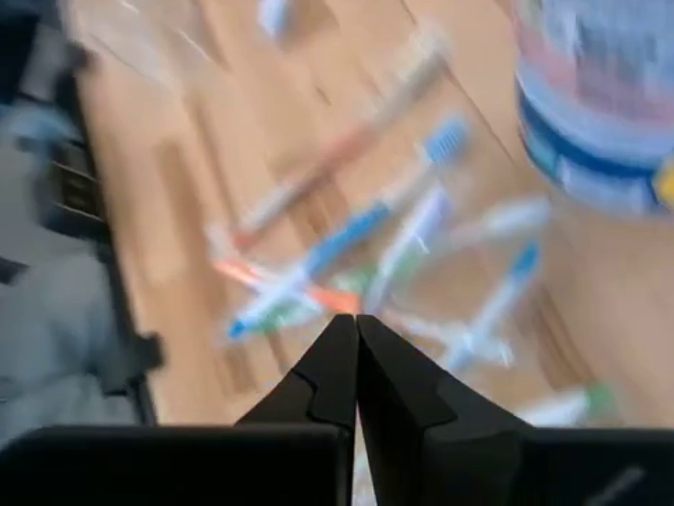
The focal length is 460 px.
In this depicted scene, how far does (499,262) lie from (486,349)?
0.047 m

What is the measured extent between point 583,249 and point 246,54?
27.8 centimetres

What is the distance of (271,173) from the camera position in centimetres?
31.8

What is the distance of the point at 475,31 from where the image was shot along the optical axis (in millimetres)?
290

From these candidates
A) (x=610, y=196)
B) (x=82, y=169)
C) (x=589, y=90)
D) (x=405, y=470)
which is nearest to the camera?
(x=405, y=470)

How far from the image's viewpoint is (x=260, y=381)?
11.04 inches

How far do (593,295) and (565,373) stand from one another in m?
0.040

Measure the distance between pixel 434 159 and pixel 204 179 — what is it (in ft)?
0.561

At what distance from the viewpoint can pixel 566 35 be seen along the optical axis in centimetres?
14.0

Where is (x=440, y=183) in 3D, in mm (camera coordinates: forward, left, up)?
(270, -60, 41)

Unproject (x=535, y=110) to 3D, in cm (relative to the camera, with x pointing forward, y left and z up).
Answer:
(19.7, -8.4, 6.0)

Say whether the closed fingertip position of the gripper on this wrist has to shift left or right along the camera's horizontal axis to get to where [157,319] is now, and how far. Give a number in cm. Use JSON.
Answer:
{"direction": "left", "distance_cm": 13.4}

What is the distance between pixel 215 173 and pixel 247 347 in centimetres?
13.3

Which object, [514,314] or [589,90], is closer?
[589,90]

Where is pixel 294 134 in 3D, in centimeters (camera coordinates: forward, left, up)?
(32.0, 3.1, 8.3)

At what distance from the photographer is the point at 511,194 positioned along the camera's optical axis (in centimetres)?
25.3

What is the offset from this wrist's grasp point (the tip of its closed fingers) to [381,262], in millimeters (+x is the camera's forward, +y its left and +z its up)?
(162, -21, 14)

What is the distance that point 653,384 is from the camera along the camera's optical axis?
0.211 m

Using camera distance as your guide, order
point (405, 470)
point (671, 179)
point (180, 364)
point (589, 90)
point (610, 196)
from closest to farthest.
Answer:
point (405, 470), point (589, 90), point (671, 179), point (610, 196), point (180, 364)

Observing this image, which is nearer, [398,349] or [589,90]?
[398,349]

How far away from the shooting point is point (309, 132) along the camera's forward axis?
1.035 feet

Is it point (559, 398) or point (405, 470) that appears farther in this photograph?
point (559, 398)

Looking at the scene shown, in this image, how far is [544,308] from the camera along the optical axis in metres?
0.235

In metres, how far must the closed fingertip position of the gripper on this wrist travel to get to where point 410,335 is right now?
0.152

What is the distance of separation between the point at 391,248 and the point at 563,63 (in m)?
0.138

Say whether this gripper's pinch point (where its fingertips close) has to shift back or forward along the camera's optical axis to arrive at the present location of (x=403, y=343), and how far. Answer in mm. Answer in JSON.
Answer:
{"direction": "back", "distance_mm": 22}

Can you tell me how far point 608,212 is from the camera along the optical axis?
0.770 ft
